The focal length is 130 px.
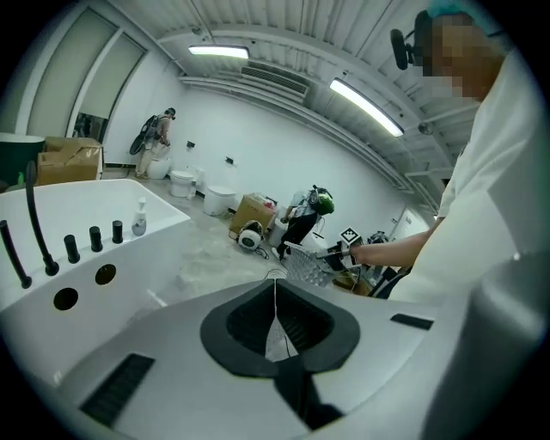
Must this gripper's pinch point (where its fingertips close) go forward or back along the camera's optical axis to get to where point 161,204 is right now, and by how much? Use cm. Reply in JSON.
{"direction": "forward", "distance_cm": 62.0}

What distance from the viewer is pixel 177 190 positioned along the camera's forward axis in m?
2.210

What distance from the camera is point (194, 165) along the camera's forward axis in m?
2.716

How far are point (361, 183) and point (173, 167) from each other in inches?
181.82

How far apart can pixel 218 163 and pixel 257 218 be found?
5.650 ft

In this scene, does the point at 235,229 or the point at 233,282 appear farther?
the point at 235,229

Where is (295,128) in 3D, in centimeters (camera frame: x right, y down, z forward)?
(43.3, -191.7, 242.6)

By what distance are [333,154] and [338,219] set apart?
1.463m

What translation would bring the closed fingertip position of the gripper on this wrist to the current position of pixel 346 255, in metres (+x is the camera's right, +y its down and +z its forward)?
(0.262, 0.087, 0.333)

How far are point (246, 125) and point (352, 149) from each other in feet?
7.645

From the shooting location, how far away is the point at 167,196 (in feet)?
6.716

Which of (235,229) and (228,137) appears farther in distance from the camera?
(228,137)

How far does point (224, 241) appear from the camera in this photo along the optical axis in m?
1.780

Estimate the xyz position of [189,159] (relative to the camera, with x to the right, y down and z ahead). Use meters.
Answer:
(-2.083, -1.444, 2.683)

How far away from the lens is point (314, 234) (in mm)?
2676

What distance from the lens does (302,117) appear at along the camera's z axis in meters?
2.252

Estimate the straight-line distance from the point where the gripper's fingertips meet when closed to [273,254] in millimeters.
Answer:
2075

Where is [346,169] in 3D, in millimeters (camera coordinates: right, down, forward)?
(1584, -1075, 2554)

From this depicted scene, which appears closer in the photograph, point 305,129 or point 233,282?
point 233,282

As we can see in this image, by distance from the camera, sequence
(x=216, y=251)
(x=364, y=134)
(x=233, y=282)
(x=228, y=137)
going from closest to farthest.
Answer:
(x=233, y=282)
(x=216, y=251)
(x=364, y=134)
(x=228, y=137)

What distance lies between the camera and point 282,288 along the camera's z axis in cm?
9.4

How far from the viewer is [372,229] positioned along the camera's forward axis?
2802mm

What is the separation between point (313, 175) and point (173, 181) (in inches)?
112.82

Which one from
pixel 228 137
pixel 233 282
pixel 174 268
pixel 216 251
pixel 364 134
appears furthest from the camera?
pixel 228 137

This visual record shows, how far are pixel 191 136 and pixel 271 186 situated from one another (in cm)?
238.3

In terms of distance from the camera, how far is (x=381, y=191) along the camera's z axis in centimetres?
258.7

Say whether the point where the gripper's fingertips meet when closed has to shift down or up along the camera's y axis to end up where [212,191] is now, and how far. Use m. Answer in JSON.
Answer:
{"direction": "up", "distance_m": 0.536}
